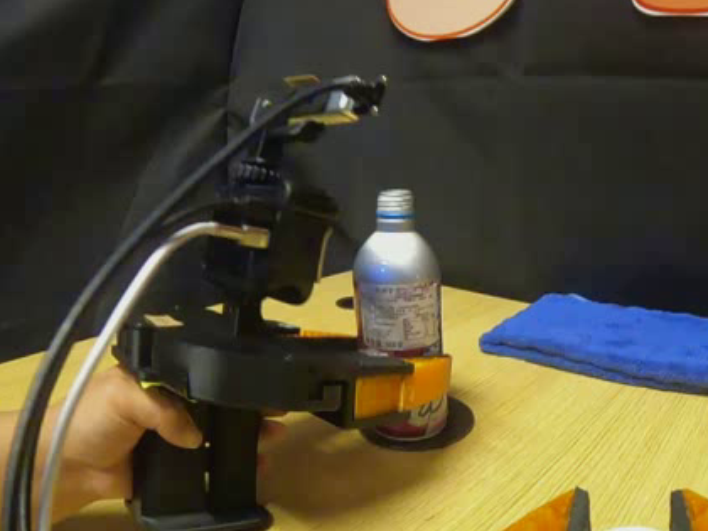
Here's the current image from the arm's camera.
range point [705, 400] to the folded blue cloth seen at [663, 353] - 8 cm
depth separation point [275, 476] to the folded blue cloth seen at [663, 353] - 7 cm
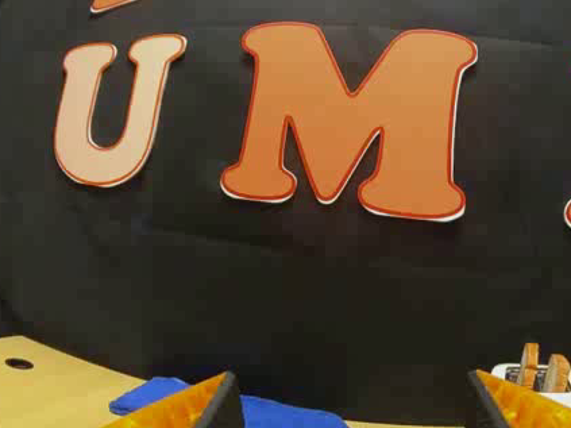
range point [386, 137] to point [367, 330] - 33 cm
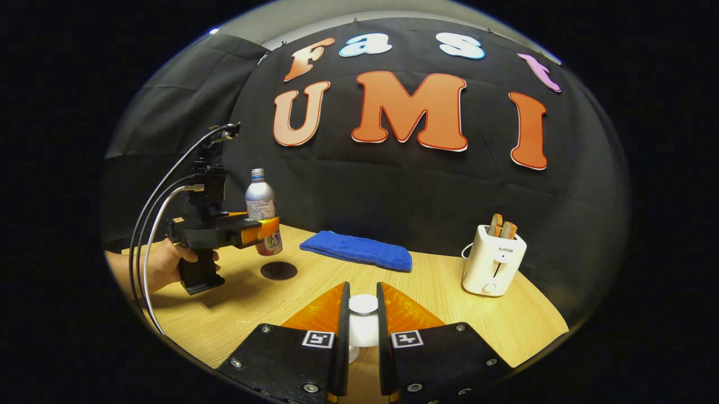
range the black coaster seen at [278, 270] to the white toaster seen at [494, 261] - 54 cm
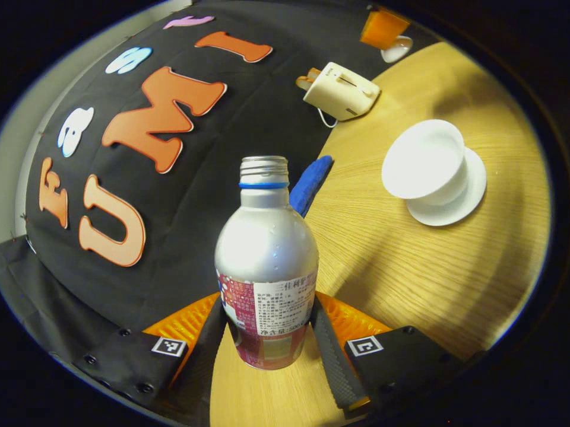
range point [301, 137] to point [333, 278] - 49 cm
